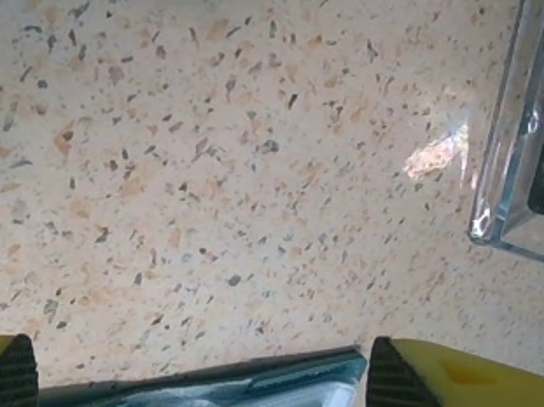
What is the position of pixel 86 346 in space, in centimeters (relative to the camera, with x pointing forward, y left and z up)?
(15.0, 4.1, -3.1)

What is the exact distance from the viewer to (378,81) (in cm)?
17.6

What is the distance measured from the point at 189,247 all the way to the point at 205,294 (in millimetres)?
17

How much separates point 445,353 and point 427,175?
13.1cm

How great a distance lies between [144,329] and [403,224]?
94 millimetres

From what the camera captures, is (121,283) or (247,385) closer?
(121,283)

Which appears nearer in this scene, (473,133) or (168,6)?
(168,6)

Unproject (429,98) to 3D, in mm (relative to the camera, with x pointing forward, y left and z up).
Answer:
(195, -44, 30)

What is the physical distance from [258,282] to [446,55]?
3.19 inches

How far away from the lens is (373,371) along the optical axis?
9.5 centimetres

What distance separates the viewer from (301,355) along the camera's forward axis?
8.46 inches

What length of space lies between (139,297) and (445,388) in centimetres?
9.0

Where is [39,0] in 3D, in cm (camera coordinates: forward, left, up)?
(10.4, 3.8, 3.3)

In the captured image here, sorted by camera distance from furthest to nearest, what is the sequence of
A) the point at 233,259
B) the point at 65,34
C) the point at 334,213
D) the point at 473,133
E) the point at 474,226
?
the point at 474,226 → the point at 473,133 → the point at 334,213 → the point at 233,259 → the point at 65,34

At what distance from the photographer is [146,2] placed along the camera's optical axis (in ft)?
0.39

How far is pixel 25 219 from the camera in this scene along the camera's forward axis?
4.83 inches

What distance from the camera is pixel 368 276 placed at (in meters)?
0.22

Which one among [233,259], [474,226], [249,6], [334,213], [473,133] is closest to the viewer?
[249,6]

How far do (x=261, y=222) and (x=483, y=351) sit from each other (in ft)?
0.61

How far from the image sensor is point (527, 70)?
0.22m

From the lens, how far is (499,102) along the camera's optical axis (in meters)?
0.22

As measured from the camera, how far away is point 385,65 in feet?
0.57

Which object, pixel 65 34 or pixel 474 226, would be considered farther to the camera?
pixel 474 226
